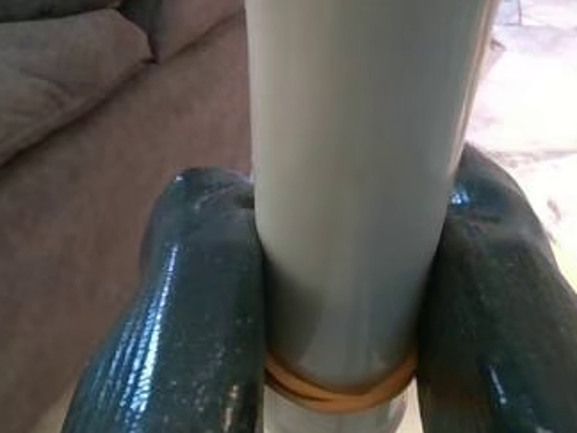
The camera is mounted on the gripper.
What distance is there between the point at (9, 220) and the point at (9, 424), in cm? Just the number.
26.3
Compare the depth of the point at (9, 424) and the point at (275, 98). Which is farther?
point at (9, 424)
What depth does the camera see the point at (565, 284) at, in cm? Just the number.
7.4
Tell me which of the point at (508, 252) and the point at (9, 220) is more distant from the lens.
point at (9, 220)
